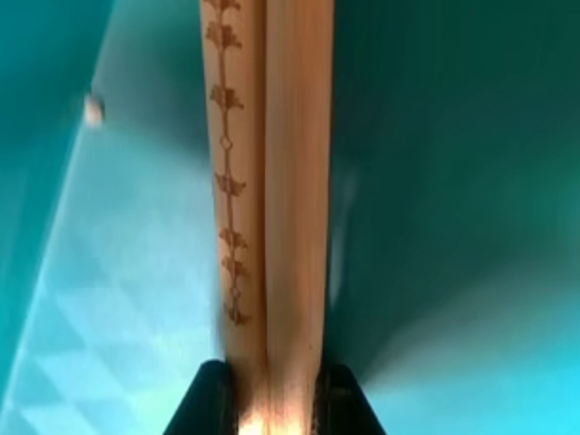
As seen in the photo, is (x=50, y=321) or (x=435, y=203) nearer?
(x=435, y=203)

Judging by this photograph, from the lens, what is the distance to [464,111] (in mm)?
69

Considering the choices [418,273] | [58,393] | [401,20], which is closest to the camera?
[401,20]

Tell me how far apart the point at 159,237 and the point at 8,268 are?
26mm

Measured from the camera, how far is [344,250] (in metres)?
0.084

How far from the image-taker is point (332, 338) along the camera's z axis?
0.095 m

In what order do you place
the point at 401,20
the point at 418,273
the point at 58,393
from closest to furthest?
the point at 401,20, the point at 418,273, the point at 58,393

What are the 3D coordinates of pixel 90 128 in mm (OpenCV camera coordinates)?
(-26, -11, 79)

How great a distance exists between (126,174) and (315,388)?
40 millimetres

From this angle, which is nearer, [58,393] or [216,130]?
[216,130]

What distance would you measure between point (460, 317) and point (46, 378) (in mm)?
73

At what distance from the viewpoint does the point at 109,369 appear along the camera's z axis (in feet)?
0.350

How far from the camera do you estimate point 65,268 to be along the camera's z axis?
0.094 m

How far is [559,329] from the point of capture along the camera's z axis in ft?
0.285

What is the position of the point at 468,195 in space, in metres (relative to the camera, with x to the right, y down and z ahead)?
(0.022, -0.003, 0.076)

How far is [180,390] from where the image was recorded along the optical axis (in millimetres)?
107

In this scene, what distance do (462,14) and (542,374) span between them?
0.056 metres

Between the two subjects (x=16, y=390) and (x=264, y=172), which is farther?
(x=16, y=390)

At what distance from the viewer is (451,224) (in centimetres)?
7.9

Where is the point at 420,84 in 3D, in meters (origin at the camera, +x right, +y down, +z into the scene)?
(0.014, -0.015, 0.068)

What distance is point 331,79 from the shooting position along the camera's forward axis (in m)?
0.069
